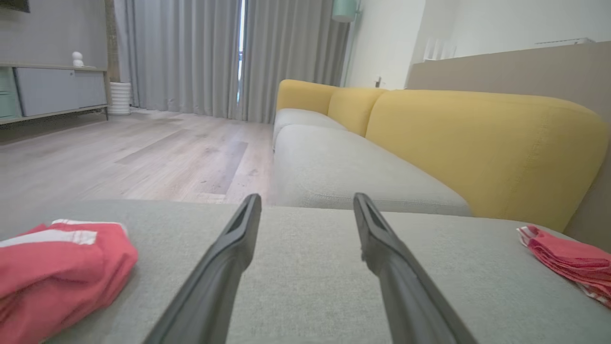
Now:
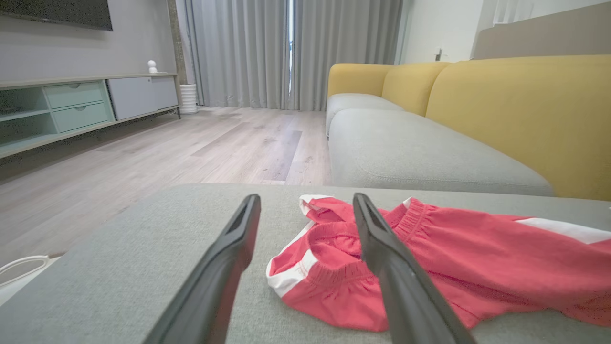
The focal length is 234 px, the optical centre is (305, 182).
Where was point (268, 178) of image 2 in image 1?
[206, 191]
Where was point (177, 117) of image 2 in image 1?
[105, 118]
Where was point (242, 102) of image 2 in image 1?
[184, 107]
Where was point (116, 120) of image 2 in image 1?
[23, 116]
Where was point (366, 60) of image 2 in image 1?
[315, 79]
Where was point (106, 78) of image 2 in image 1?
[14, 66]
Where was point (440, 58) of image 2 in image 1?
[380, 85]
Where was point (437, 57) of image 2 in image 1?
[377, 84]
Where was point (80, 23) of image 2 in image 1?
out of view
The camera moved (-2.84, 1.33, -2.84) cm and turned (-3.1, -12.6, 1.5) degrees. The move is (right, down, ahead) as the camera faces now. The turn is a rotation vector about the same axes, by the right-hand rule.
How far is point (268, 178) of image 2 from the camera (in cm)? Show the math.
In image 1: (206, 191)
Lens distortion: small
Without the rotation = (206, 191) rotated by (3.1, 12.6, -1.5) degrees = (262, 180)
Parallax in x = 262 - 268 = -6 px, too small to triangulate
Depth ~ 133.1 cm
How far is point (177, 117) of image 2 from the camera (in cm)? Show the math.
In image 1: (105, 118)
Lens distortion: too large to triangulate
Depth ~ 272.0 cm
